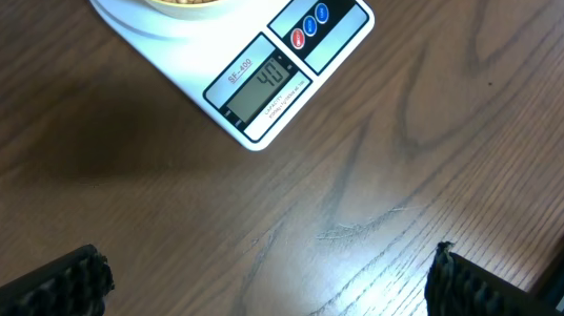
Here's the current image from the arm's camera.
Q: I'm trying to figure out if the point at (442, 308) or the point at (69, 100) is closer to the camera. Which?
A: the point at (442, 308)
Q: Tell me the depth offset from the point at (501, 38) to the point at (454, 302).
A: -21.8 cm
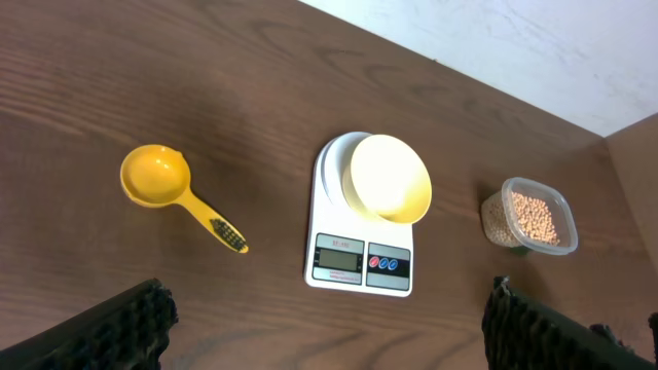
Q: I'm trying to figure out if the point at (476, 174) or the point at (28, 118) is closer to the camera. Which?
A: the point at (28, 118)
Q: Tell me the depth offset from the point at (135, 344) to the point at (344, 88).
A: 46.6 cm
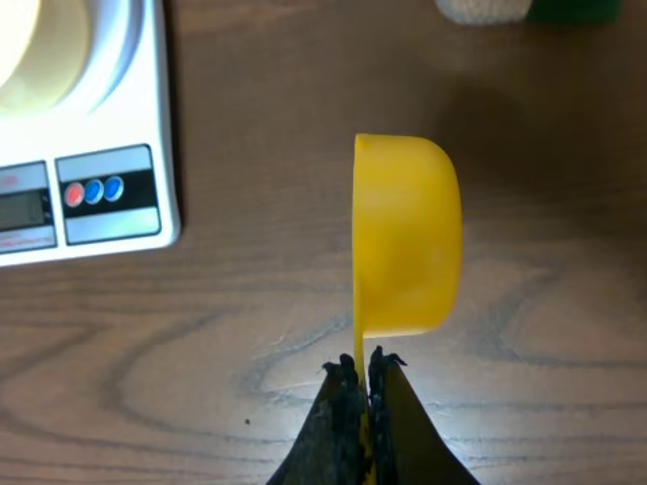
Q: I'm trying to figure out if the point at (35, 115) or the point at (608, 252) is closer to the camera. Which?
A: the point at (608, 252)
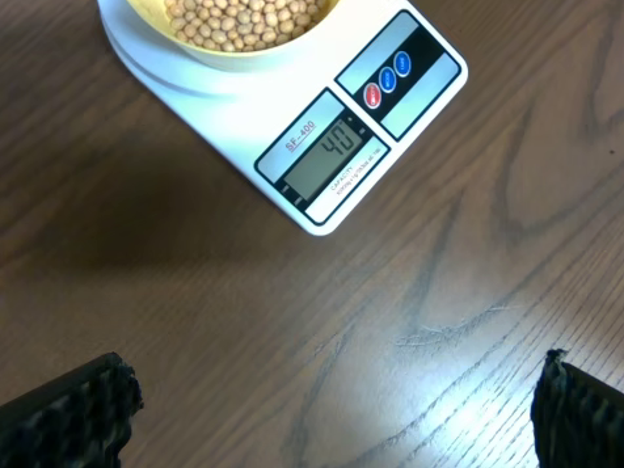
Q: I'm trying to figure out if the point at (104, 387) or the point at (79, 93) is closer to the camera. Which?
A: the point at (104, 387)
